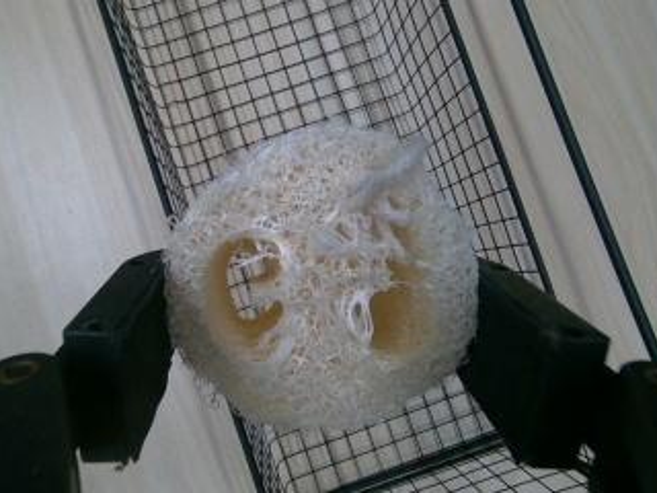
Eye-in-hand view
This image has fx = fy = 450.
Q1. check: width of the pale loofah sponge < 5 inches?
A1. yep

